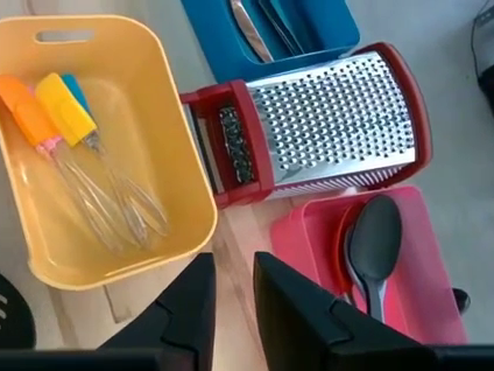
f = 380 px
- How far must the jaws travel forward to reach the level of the orange tray at x=66, y=23, in cm? Leave out the unit.
= 23.1
- Give the up/down error between the gripper's forward axis and the orange tray at x=66, y=23, measured in the wrist camera view. Use cm. Leave out the unit. Count down as positive.
= -8.6
- Could you tell me how far to the left or right the orange tray at x=66, y=23 is from the fingers, in cm? Leave out the unit. Count right as positive.
= -11.9
